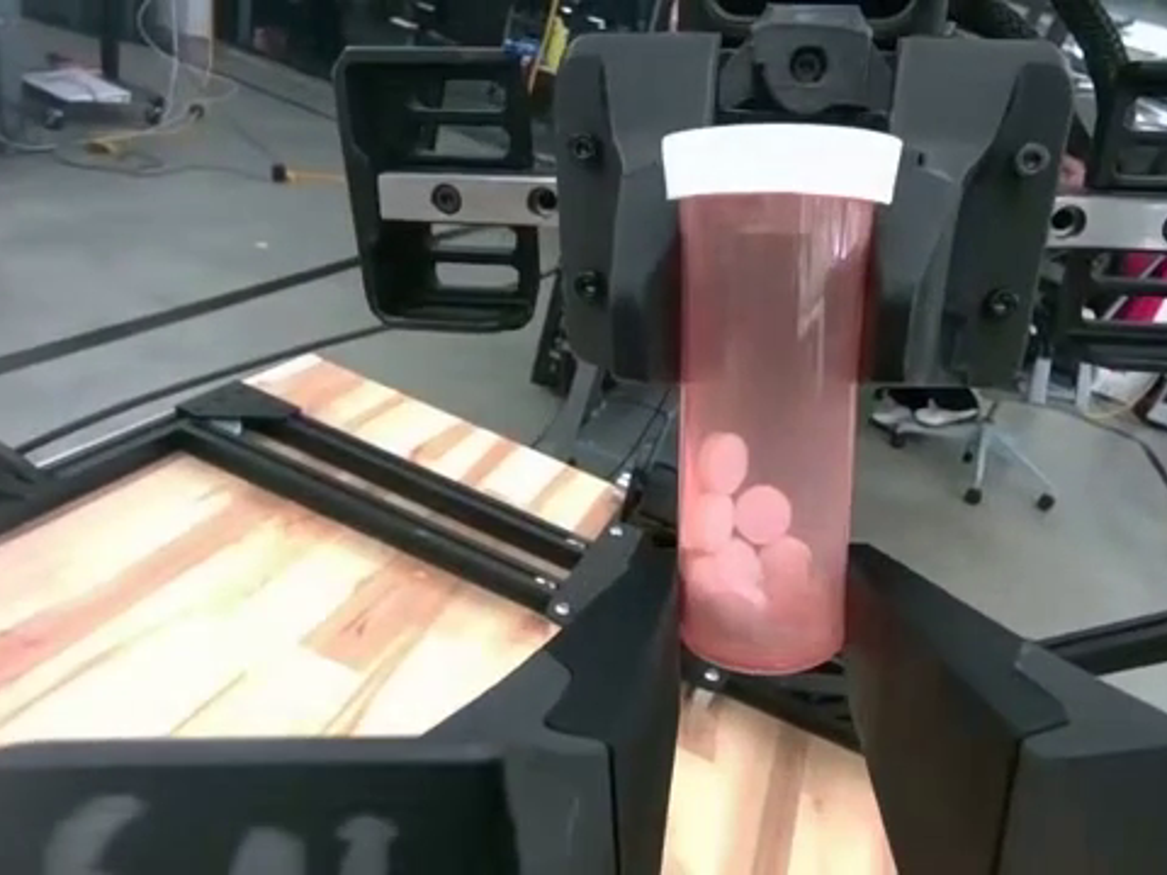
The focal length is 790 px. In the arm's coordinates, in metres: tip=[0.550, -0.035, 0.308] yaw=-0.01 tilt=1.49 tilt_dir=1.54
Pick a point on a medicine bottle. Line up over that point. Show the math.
Medicine bottle: at (764, 416)
Where the gripper would land: (756, 582)
Offset right in the picture ≈ -0.009 m
Offset up in the picture ≈ -0.005 m, after correcting for the viewing angle (in raw pixels, the point is above the landing spot)
Picture right, in the arm's axes = (cos(yaw), sin(yaw)) = (cos(-0.01), sin(-0.01)) = (1.000, -0.010)
Picture up, in the arm's axes = (-sin(yaw), cos(yaw)) = (0.010, 1.000)
Move = offset right · picture right + offset up · picture up = -0.009 · (1.000, -0.010) + (-0.005) · (0.010, 1.000) = (-0.009, -0.005) m
Target = tip + move = (0.550, -0.035) + (-0.009, -0.005) = (0.541, -0.040) m
Distance to move = √((-0.009)² + (-0.005)²) = 0.010 m
Lined up to begin with (within 0.02 m)? 0.010 < 0.02, so yes
